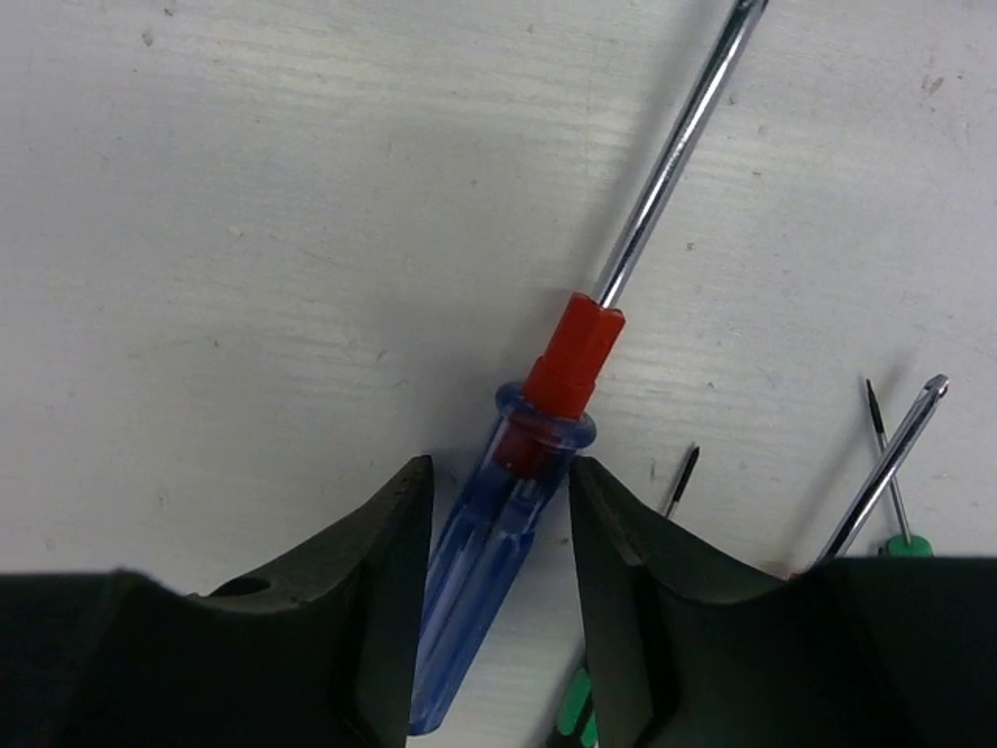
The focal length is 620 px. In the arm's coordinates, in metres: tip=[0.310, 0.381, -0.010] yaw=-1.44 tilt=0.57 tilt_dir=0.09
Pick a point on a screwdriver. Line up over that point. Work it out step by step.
Screwdriver: at (541, 427)
Going straight down, the gripper lands at: (497, 474)
Offset right in the image ≈ 0.010 m
Offset up in the image ≈ 0.015 m
Image right, in the arm's axes = (cos(yaw), sin(yaw)) = (cos(-1.44), sin(-1.44)) = (0.130, -0.991)
Image up, in the arm's axes = (-sin(yaw), cos(yaw)) = (0.991, 0.130)
Move = offset right * image right + offset up * image up = 0.010 * (0.130, -0.991) + 0.015 * (0.991, 0.130) = (0.016, -0.008) m
Goal = tip + move = (0.310, 0.381) + (0.016, -0.008) = (0.326, 0.373) m
Distance to move = sqrt(0.016^2 + (-0.008)^2) = 0.018 m
Lined up before moving (within 0.02 m)? 0.018 < 0.02, so yes
